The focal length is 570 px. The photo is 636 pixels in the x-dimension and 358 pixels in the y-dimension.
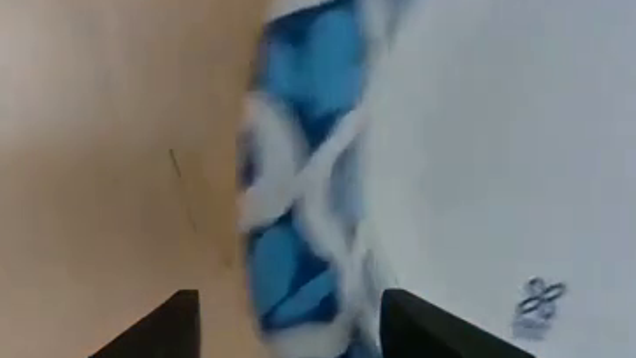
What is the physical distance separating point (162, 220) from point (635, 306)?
115 mm

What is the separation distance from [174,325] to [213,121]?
0.06 meters

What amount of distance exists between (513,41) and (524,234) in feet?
0.14

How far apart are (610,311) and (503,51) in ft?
0.23

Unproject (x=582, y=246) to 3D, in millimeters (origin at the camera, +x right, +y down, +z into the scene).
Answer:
(60, 16, 140)

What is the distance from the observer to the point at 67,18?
0.389ft

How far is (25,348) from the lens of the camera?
4.95 inches

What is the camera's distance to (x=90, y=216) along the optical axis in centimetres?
12.6

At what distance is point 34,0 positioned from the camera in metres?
0.12

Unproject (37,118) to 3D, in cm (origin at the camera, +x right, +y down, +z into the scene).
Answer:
(-6.2, -1.4, 12.0)

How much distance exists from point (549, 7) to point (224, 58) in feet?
0.23

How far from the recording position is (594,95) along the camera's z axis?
5.25 inches

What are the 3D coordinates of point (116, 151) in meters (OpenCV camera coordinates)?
(-0.046, -0.006, 0.125)

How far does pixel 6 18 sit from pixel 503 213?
4.59 inches

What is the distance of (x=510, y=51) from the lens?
0.13 meters

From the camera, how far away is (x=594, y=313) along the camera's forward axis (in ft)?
0.47

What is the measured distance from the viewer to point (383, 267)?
0.13 meters

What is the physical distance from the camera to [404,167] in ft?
0.41
